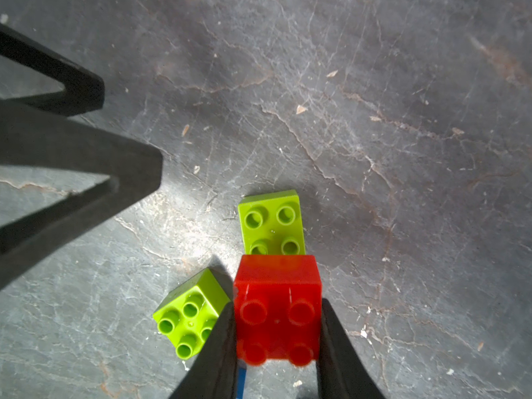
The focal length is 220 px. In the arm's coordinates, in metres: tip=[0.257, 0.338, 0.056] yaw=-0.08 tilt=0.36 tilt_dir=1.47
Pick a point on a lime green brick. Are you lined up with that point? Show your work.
Lime green brick: pixel (188, 312)
Where the gripper would land: (276, 322)
Offset right in the picture ≈ -0.047 m
Offset up in the picture ≈ -0.010 m (measured in the arm's xy plane; from this camera angle, the point appears above the landing spot)
Picture right, in the arm's axes = (cos(yaw), sin(yaw)) = (cos(-0.08), sin(-0.08)) = (0.997, -0.080)
Picture up, in the arm's axes = (-sin(yaw), cos(yaw)) = (0.080, 0.997)
Move = offset right × picture right + offset up × picture up = -0.047 × (0.997, -0.080) + (-0.010) × (0.080, 0.997) = (-0.048, -0.006) m
Goal = tip + move = (0.257, 0.338) + (-0.048, -0.006) = (0.209, 0.332) m
Length of the move = √((-0.048)² + (-0.006)²) = 0.048 m
Lined up (within 0.02 m)? 0.048 ≥ 0.02, so no
